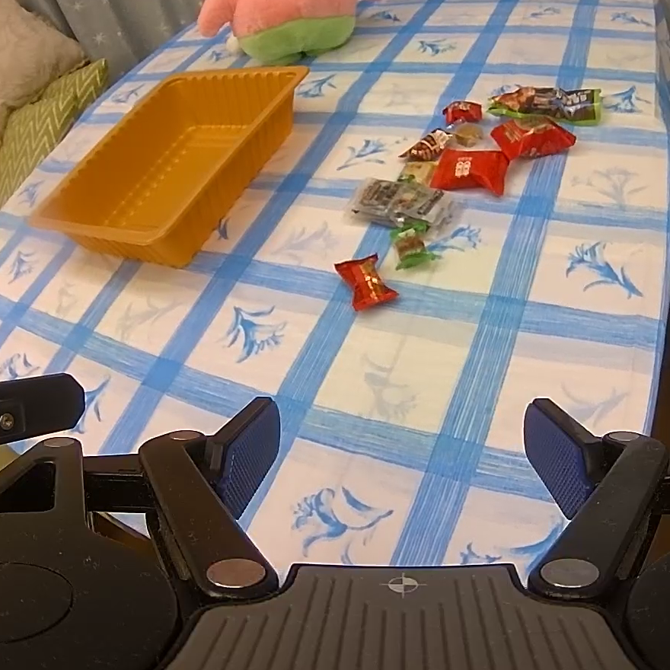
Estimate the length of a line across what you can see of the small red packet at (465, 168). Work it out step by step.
Physical span ≈ 6.0 cm
Endpoints: (436, 165), (504, 174)
Apparent span = √((504 − 436)² + (174 − 165)²) = 69 px
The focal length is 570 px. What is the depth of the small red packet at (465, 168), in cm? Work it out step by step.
Distance = focal length × physical span ÷ apparent span = 570 × 6.0 ÷ 69 = 49.6 cm
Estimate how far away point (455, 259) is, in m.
0.425
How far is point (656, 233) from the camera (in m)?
0.400
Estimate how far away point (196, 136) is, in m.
0.640
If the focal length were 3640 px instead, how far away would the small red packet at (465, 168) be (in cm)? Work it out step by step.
Distance = focal length × physical span ÷ apparent span = 3640 × 6.0 ÷ 69 = 316.5 cm
